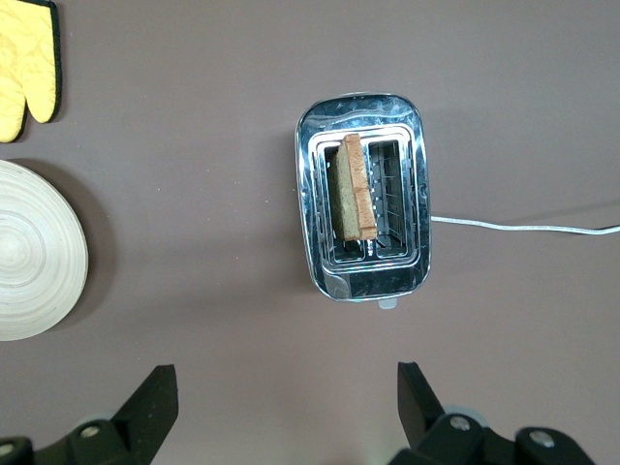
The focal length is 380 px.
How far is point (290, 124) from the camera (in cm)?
61.0
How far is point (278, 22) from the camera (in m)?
0.59
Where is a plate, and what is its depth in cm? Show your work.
Location: (44, 251)
Opposite edges: (44, 179), (44, 330)
Size in pixels = 330 − 179 = 151 px
Actual size ≈ 26.2 cm
Depth = focal length × actual size / size in pixels = 380 × 26.2 / 151 = 65.9 cm
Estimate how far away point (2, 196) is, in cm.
60.8
